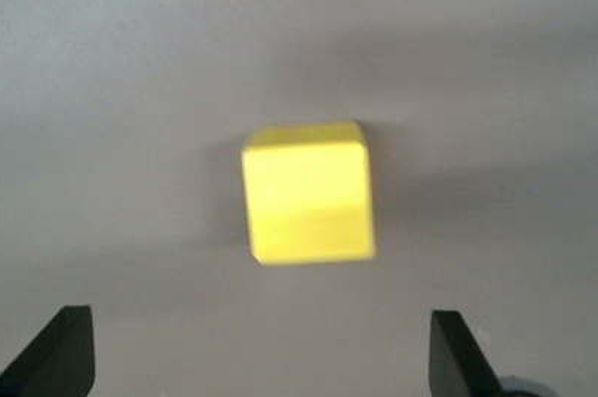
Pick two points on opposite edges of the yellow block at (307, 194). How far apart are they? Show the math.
Actual span ~ 4.9 cm
Endpoints: (247, 199), (369, 189)
Span in the image = sqrt((369 - 247)**2 + (199 - 189)**2) = 122 px
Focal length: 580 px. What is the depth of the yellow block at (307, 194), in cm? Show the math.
Depth = focal length * actual span / span in the image = 580 * 4.9 / 122 = 23.3 cm
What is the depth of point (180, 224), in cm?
28.3
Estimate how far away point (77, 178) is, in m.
0.28
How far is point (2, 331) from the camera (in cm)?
29.7
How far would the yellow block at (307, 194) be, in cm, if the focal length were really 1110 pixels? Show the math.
Depth = focal length * actual span / span in the image = 1110 * 4.9 / 122 = 44.6 cm
